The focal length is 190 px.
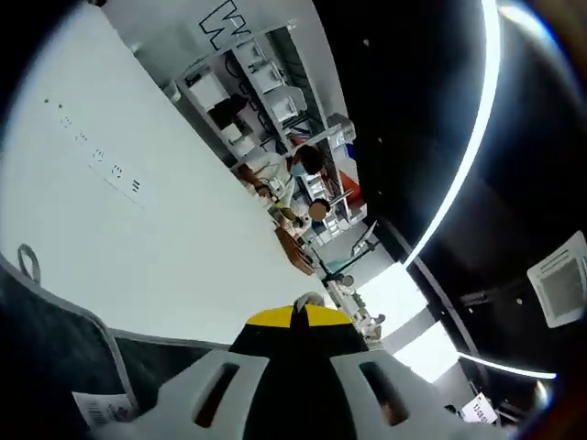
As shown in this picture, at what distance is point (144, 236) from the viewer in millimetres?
198

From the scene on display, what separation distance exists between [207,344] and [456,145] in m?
2.569

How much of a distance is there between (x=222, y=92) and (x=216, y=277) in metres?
2.034

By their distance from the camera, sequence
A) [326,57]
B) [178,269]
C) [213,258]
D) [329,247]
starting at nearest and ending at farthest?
1. [178,269]
2. [213,258]
3. [326,57]
4. [329,247]

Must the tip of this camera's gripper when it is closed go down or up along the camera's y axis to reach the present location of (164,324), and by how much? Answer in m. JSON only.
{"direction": "down", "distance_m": 0.064}

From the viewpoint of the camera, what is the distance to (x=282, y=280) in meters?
0.692

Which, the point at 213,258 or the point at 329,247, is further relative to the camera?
the point at 329,247

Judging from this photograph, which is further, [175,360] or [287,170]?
[287,170]

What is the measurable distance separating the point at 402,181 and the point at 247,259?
3349mm

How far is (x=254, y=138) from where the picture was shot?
7.513ft

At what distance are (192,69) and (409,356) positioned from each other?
23.734 feet

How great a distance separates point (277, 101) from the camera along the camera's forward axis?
1734mm

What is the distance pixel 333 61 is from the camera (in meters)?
2.102

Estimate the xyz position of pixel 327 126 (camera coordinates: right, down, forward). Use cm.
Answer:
(43.7, -130.2, 249.7)

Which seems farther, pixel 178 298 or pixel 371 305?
pixel 371 305

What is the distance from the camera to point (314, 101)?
1.983 meters

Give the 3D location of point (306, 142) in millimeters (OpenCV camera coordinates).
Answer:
(121, -940, 2247)

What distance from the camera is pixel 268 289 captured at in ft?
1.673

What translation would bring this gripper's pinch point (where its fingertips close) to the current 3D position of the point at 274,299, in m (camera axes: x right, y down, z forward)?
(-0.059, 0.172, 0.380)

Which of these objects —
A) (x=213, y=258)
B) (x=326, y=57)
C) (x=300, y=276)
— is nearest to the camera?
(x=213, y=258)

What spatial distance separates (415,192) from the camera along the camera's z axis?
2900 millimetres

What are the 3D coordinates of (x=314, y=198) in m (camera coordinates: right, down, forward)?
(0.288, -0.348, 3.231)

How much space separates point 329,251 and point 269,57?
5.304m

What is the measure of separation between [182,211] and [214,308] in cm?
19.3

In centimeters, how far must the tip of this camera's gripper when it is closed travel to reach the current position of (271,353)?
6.5

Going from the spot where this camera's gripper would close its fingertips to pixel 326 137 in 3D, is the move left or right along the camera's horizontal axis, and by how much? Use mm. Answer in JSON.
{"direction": "right", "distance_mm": 377}

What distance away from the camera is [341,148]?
2766 mm
